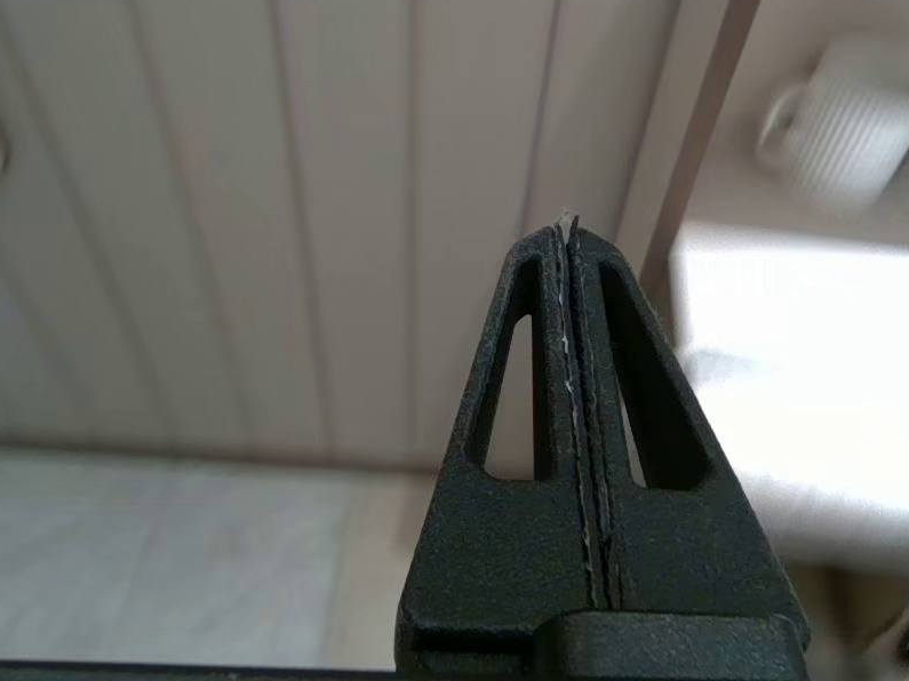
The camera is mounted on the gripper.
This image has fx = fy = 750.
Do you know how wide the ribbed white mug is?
around 106 mm

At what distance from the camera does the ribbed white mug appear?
around 574 mm

